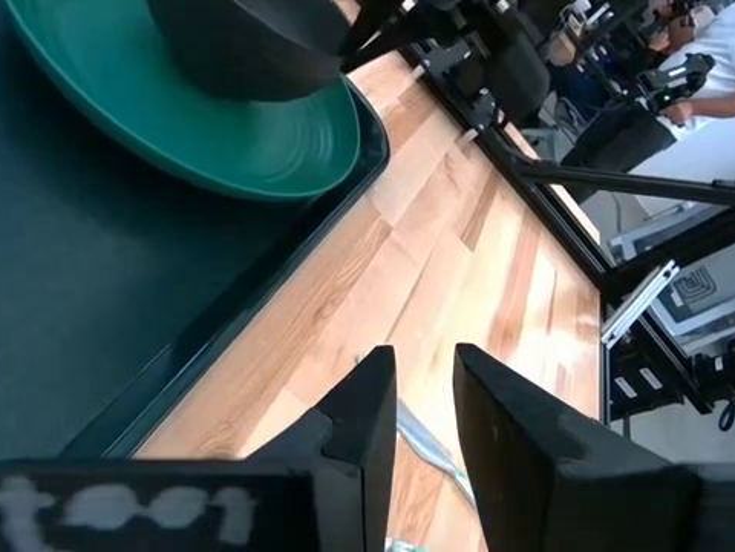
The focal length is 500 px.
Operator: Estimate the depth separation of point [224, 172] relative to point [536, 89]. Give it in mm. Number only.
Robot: 51
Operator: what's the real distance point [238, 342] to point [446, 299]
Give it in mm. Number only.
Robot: 225
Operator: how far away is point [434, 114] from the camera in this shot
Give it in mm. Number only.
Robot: 635
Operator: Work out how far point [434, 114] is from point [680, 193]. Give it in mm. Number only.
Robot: 338
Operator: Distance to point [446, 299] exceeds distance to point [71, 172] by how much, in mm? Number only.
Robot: 190
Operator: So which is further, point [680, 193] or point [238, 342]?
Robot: point [680, 193]
